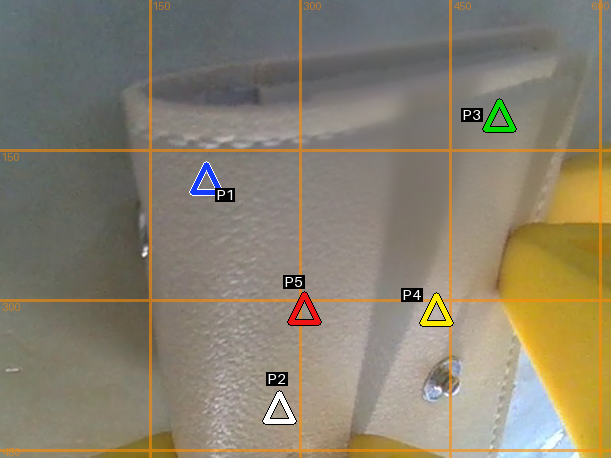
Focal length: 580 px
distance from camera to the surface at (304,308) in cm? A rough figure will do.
7 cm
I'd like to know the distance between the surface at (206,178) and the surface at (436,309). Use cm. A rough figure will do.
5 cm
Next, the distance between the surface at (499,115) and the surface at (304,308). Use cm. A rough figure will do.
4 cm
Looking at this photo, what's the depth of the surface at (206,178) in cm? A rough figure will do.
6 cm
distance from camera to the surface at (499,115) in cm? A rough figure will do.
9 cm
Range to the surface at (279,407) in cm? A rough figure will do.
8 cm
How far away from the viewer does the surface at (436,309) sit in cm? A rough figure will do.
9 cm
